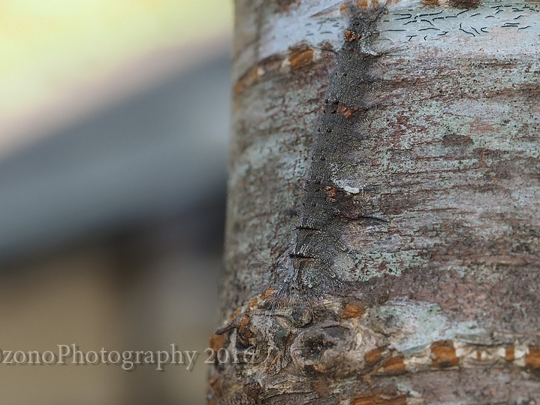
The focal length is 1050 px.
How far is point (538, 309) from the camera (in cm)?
17.7
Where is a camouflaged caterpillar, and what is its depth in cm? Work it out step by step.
Position in the image: (321, 191)
Edge pixels: (297, 309), (378, 7)
Size in pixels = √((378 - 297)² + (309 - 7)²) = 313 px
Actual size ≈ 5.8 cm
Distance = focal length × actual size / size in pixels = 1050 × 5.8 / 313 = 19.5 cm
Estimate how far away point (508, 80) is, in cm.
19.3
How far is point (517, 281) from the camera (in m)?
0.179
